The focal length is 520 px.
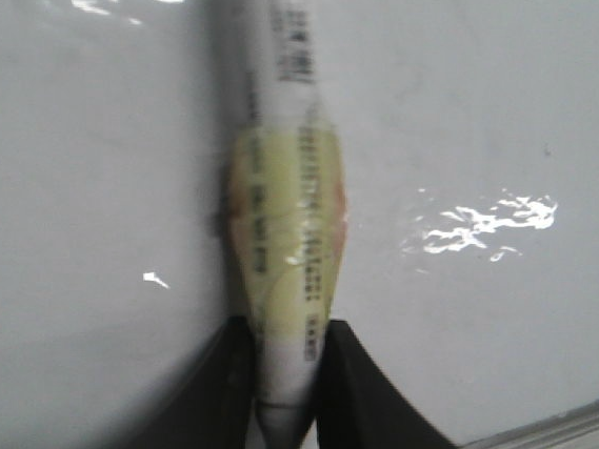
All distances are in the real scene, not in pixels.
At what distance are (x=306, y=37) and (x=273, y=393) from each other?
71 mm

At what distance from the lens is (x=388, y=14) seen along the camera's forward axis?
14.7cm

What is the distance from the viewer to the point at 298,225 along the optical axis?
9.8 centimetres

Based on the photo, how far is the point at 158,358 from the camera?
128 mm

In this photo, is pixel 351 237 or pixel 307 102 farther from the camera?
pixel 351 237

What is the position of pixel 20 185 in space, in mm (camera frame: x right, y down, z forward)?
(-62, -9, 114)

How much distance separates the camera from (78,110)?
0.386ft

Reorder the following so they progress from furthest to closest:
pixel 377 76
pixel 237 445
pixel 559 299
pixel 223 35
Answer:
1. pixel 559 299
2. pixel 377 76
3. pixel 223 35
4. pixel 237 445

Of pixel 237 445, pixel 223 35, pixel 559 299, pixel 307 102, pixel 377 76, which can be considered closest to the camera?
pixel 237 445

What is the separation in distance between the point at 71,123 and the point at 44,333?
0.158 feet

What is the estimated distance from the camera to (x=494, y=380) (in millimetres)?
167

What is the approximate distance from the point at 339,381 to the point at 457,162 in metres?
0.09

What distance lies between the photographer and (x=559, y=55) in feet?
0.56

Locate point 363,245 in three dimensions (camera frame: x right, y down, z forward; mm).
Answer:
(18, 6, 147)

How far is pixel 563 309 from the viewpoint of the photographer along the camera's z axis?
0.581 feet

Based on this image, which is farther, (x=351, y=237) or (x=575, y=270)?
(x=575, y=270)

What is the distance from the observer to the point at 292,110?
10.0cm

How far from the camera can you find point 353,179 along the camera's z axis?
0.476 ft

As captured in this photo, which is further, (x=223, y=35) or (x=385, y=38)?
(x=385, y=38)

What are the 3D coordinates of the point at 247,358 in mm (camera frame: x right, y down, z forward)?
(-9, 25, 96)

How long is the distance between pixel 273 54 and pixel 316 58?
0.04 m

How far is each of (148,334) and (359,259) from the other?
6.0 centimetres

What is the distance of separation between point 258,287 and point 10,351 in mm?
61
